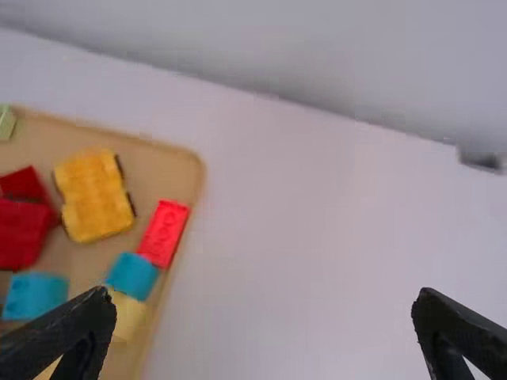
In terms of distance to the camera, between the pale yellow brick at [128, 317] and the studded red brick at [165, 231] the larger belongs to the studded red brick.
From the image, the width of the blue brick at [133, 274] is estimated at 1.6 inches.
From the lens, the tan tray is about 14.3 inches away.
